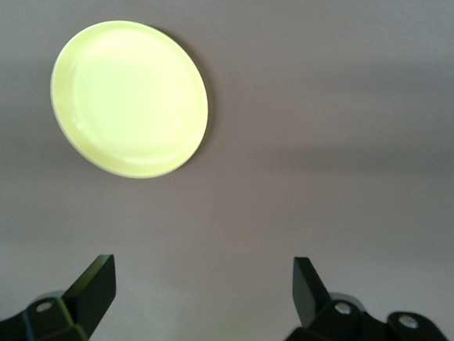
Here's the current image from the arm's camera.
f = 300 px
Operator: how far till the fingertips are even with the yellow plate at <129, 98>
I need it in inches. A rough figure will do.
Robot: 8
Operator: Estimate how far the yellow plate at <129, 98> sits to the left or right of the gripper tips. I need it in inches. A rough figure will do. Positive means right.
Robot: -4
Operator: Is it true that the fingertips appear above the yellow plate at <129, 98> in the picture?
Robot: no
